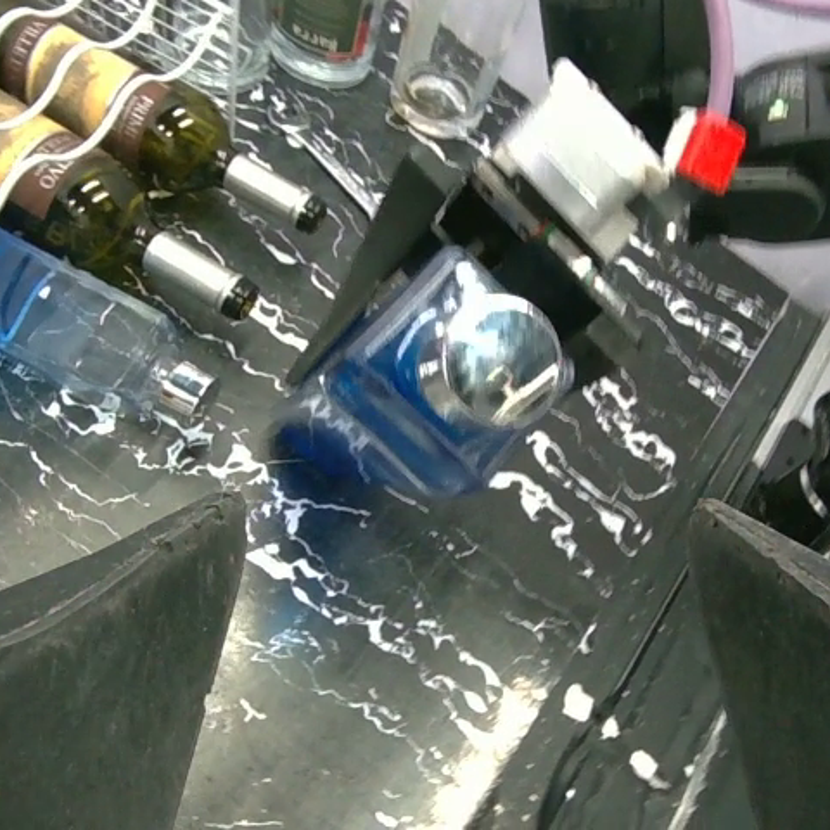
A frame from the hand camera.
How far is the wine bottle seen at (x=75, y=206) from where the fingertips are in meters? 0.412
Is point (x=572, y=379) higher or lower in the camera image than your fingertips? Higher.
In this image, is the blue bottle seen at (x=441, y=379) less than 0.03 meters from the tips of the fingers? No.
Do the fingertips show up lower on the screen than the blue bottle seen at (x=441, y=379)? Yes.
